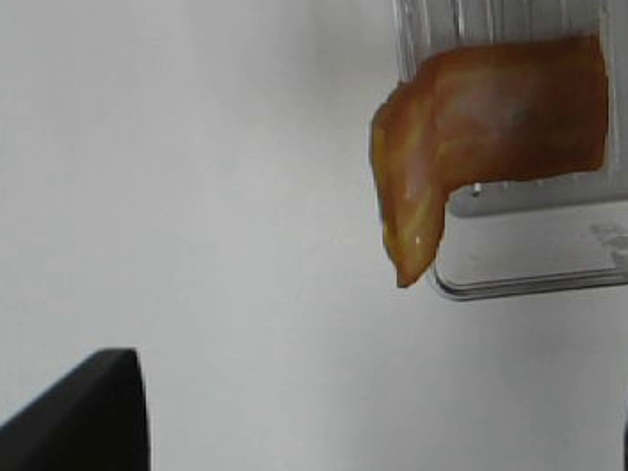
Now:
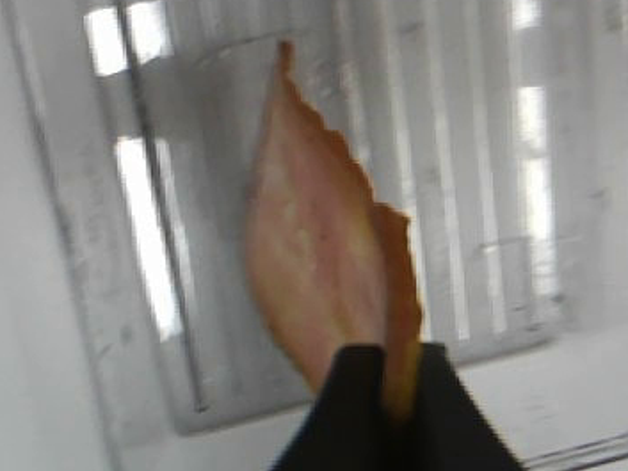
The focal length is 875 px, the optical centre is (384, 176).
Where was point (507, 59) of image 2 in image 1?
out of view
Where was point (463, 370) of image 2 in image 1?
out of view
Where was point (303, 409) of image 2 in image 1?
[564, 216]
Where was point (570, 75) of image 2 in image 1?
out of view
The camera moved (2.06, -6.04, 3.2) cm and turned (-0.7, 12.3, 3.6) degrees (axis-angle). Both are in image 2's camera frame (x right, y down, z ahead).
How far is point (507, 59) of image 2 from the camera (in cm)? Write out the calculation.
In image 1: out of view, so can't triangulate
Estimated depth ≈ 23.9 cm
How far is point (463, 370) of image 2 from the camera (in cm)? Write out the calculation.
In image 1: out of view, so can't triangulate
Estimated depth ≈ 26.4 cm
